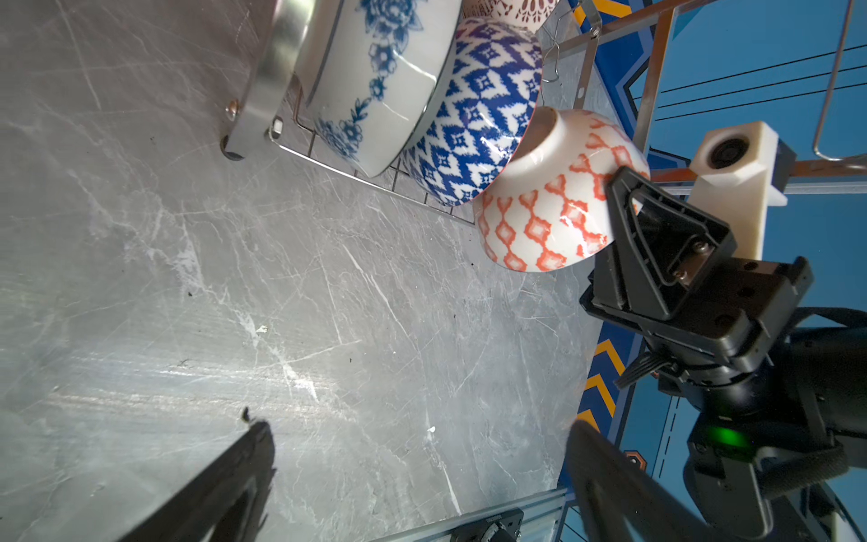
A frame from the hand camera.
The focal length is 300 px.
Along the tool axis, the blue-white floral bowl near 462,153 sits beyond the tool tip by 12.4 centimetres.
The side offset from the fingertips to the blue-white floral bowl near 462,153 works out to 2.5 centimetres right.
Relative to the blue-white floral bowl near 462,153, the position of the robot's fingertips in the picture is lower.
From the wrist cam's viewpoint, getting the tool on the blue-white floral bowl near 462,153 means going up.
